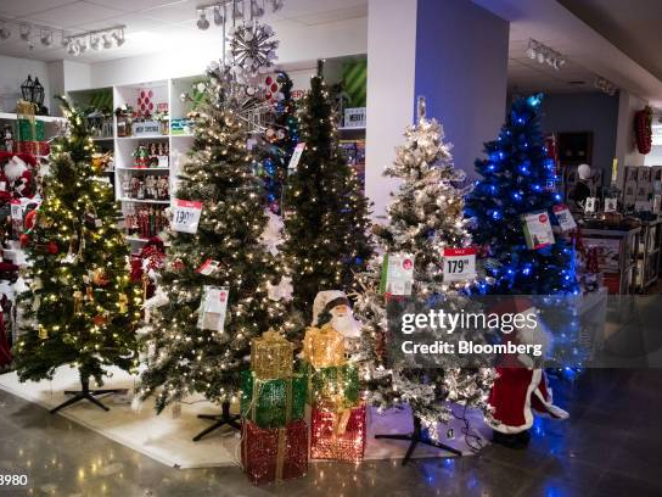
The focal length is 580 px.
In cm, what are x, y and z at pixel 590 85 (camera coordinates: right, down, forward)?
(434, -271, 977)

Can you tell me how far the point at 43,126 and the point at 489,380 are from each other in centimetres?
684

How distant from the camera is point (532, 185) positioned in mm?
3862

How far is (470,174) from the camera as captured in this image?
16.9 feet

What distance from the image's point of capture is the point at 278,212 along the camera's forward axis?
519 cm

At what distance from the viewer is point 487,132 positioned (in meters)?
5.43

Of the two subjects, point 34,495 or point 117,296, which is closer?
point 34,495

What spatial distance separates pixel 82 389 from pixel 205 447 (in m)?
1.31

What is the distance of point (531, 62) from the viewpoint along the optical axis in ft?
25.7

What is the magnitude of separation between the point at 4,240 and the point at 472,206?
3826mm

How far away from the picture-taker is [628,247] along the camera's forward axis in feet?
22.5

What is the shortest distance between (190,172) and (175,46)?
4118 mm

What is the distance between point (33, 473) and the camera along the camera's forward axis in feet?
10.2

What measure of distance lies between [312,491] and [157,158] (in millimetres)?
5250

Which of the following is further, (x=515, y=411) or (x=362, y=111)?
(x=362, y=111)

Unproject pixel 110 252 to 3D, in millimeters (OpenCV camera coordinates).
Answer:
(-1523, 29, 3970)

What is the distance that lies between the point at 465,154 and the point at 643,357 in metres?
2.64

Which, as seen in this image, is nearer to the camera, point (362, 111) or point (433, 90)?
point (433, 90)

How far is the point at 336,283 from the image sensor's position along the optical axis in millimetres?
4408

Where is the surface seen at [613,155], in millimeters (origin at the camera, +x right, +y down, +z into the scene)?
(4995, -1644, 10339)

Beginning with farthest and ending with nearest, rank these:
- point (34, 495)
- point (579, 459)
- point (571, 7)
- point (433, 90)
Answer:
1. point (571, 7)
2. point (433, 90)
3. point (579, 459)
4. point (34, 495)

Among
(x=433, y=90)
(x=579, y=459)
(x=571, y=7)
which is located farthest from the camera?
(x=571, y=7)

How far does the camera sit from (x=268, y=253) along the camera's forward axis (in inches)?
139
